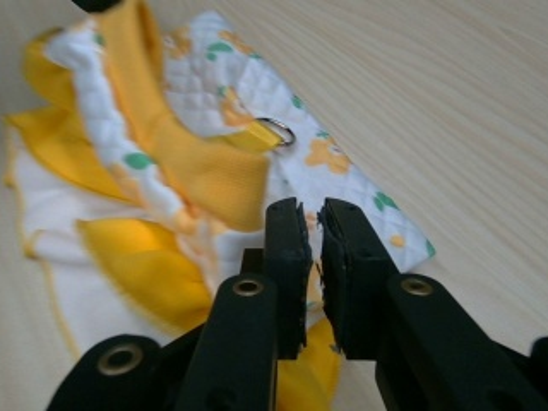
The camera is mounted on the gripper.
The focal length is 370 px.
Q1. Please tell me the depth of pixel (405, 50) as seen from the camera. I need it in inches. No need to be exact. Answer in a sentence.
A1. Pixel (405, 50) has a depth from the camera of 10 in.

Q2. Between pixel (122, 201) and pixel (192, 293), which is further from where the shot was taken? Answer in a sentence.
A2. Of pixel (192, 293) and pixel (122, 201), the more remote from the camera is pixel (122, 201).

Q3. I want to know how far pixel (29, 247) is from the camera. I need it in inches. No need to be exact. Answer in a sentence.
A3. From where the picture was taken, pixel (29, 247) is about 8 in away.

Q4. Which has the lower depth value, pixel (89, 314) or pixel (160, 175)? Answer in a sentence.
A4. Between pixel (89, 314) and pixel (160, 175), the one that comes first in depth is pixel (160, 175).

